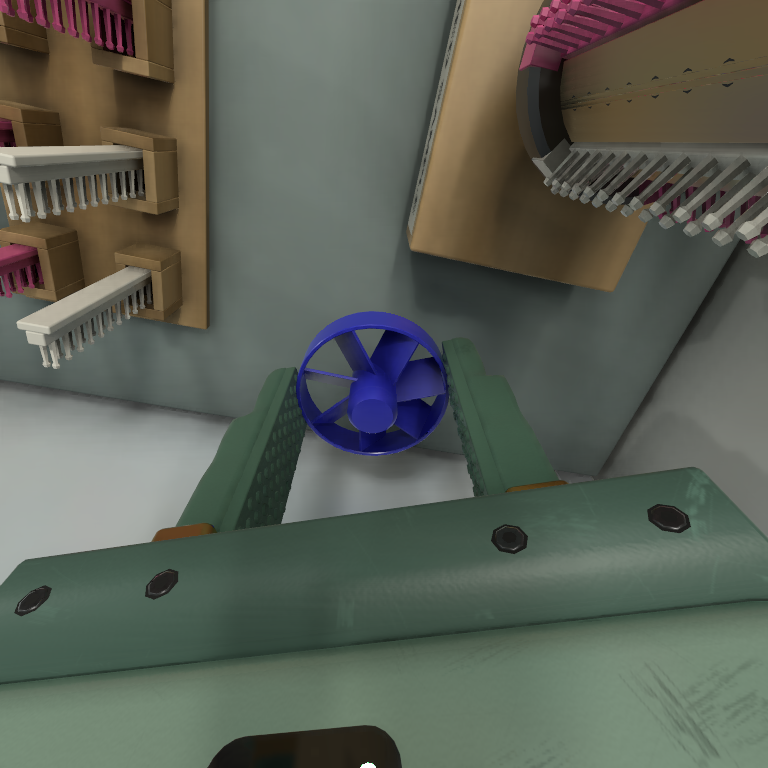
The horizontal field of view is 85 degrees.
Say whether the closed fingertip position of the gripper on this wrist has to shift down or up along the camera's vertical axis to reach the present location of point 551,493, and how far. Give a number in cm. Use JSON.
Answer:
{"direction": "down", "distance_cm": 1.9}

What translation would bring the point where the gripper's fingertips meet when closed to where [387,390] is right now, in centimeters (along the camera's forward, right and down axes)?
(-1.9, 0.5, 0.4)

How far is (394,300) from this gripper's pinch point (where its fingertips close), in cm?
6.5

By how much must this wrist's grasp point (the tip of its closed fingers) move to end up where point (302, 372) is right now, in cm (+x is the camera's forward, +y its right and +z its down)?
(-1.5, -2.3, -0.1)

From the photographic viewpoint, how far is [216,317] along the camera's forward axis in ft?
0.685

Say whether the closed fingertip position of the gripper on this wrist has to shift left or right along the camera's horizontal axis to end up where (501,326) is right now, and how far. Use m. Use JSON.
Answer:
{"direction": "right", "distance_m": 0.063}

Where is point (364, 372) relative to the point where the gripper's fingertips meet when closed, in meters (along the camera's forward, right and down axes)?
(-0.011, -0.003, -0.001)

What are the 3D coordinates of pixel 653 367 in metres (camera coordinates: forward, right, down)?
(0.223, 0.143, -0.009)

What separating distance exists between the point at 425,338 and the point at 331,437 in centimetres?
5.1

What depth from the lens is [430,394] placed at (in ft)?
0.471

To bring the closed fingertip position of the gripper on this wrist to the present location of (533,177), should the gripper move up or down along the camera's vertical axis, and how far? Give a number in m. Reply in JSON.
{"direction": "up", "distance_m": 0.070}

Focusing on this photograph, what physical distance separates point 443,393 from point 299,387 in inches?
1.91

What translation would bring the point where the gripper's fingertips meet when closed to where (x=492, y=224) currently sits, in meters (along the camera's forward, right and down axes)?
(0.002, 0.044, -0.056)

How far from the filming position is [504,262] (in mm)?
162

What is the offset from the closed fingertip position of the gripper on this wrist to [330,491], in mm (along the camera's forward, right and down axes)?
(60, -23, 57)

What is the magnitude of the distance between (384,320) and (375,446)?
0.165 ft

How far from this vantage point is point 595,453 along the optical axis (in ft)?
0.827

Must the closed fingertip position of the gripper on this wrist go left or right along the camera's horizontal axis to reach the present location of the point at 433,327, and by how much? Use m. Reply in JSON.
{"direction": "right", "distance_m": 0.029}

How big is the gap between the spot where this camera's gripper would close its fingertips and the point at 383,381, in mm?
16

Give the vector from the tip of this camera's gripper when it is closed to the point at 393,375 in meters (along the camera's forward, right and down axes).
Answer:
(-0.012, 0.007, 0.000)
